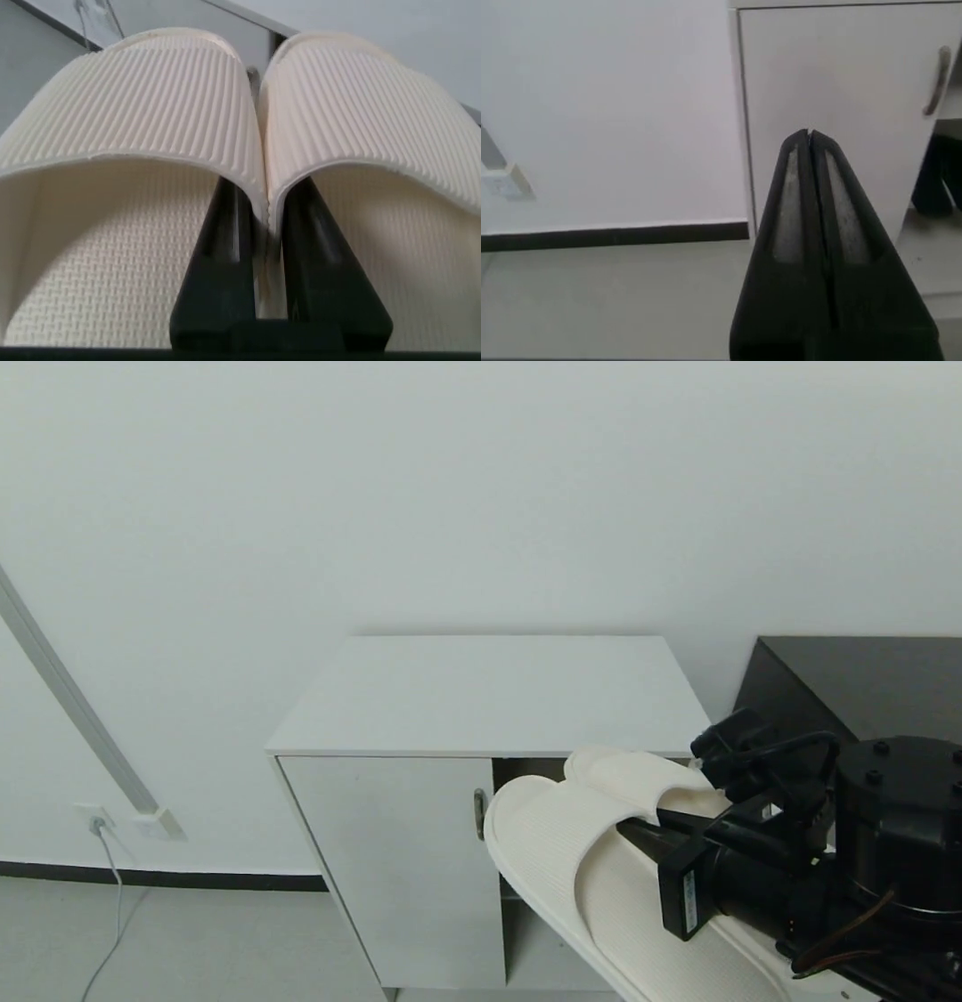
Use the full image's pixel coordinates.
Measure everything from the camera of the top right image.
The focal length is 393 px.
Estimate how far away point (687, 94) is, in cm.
87.7
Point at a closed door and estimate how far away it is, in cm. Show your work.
Position in the image: (839, 95)
Edges: (749, 127), (935, 122)
Apparent size = √((935 - 749)² + (127 - 122)²) = 186 px
Actual size ≈ 27.2 cm
Depth = focal length · actual size / apparent size = 393 · 27.2 / 186 = 57.5 cm
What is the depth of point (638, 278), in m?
1.14
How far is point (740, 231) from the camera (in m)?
1.19
